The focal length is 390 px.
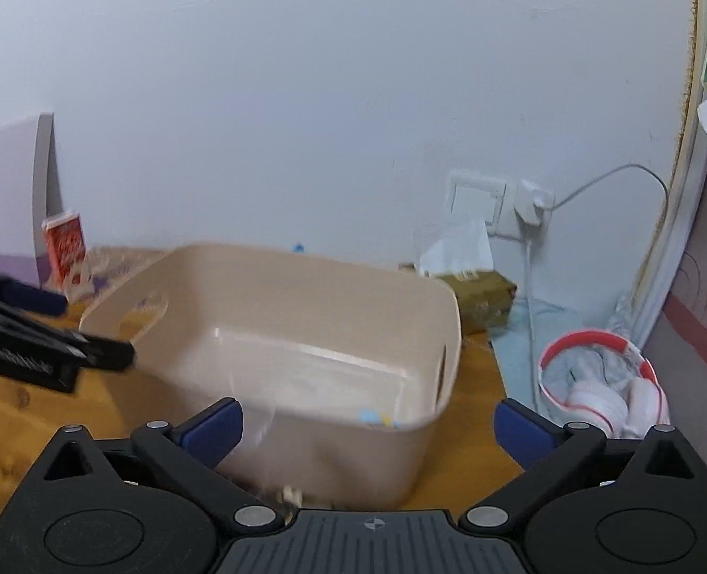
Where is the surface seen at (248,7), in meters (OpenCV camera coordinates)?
(-0.168, -0.433, 0.480)

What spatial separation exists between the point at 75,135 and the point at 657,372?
3.903 feet

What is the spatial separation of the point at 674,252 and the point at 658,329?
0.470 ft

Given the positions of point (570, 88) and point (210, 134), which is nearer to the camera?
point (570, 88)

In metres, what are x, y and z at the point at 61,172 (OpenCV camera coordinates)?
(-0.625, -0.253, 0.642)

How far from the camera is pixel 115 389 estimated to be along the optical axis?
27.1 centimetres

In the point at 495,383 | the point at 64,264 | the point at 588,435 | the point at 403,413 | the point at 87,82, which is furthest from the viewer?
the point at 87,82

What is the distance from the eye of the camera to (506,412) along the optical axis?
0.116 metres

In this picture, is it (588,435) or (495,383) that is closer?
(588,435)

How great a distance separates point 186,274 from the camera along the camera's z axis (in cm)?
41.4

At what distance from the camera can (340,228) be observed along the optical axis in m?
0.637

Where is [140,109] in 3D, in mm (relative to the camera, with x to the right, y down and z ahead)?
(-379, -316, 572)

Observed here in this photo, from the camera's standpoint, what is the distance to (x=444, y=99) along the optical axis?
0.518 metres

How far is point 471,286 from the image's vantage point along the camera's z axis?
478 mm

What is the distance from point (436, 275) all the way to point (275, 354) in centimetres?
22.1

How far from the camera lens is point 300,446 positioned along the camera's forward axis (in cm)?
22.8

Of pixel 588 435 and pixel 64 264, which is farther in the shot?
pixel 64 264

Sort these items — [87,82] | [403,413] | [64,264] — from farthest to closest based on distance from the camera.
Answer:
[87,82]
[64,264]
[403,413]

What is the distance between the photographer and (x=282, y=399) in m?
0.378

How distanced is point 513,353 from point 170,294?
45.5 cm

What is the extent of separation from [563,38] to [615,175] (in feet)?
0.783

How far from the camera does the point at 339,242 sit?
64.7 cm

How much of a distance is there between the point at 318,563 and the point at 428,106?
0.582 metres
